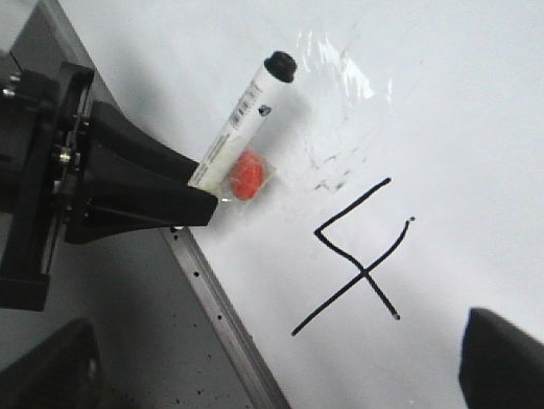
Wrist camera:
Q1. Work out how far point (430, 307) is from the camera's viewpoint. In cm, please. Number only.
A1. 23.5

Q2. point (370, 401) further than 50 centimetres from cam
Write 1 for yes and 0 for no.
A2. 0

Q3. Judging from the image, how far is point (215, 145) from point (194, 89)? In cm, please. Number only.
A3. 9.0

